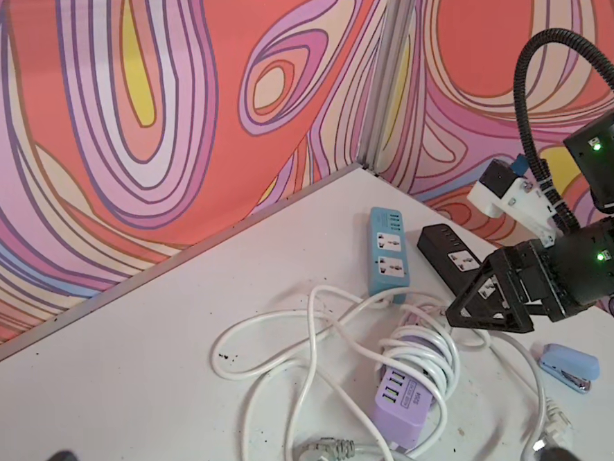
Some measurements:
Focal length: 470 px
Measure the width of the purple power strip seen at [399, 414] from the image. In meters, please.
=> 0.049
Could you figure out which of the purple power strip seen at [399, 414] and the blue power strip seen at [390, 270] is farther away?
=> blue power strip
